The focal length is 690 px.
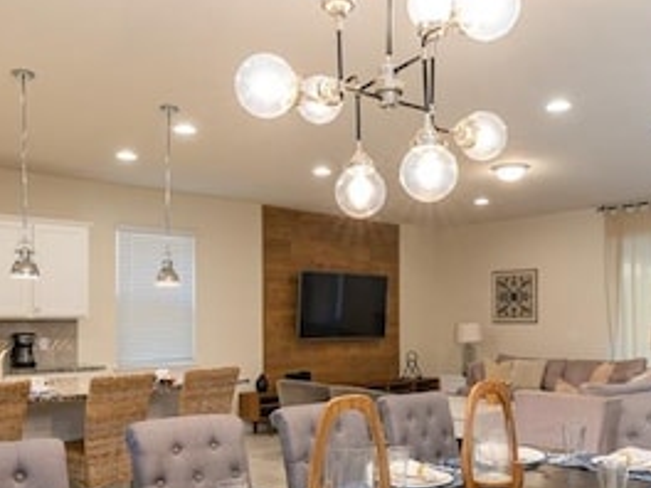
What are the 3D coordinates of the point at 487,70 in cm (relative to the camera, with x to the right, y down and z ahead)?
(91, -94, 395)

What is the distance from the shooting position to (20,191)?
21.7 feet

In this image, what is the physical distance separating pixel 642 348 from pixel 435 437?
5814mm

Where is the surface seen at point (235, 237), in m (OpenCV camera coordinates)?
(-1.00, -0.03, 8.08)

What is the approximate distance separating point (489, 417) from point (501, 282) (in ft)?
25.0

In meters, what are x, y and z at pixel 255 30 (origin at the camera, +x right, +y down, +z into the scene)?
(-0.32, -1.01, 3.55)

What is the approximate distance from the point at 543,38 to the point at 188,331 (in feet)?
17.0

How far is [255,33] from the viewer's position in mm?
3577

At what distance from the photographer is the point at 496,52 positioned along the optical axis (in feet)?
12.2

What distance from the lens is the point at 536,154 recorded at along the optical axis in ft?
19.2

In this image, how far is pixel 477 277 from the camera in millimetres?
9764

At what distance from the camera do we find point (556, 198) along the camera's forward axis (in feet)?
25.8

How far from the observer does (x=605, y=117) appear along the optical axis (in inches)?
190

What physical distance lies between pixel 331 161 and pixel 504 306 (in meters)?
4.27

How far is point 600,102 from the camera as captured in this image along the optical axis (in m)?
4.52

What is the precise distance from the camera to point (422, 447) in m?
2.92

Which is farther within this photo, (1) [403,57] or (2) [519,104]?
(2) [519,104]

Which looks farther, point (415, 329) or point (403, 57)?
point (415, 329)

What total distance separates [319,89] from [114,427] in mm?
2348

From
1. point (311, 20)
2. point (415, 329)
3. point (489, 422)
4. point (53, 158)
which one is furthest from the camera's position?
point (415, 329)

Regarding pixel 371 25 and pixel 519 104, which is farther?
pixel 519 104

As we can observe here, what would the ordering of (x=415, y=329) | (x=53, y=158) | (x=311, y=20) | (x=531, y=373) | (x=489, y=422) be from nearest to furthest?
(x=489, y=422), (x=311, y=20), (x=53, y=158), (x=531, y=373), (x=415, y=329)

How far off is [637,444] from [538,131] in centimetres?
291
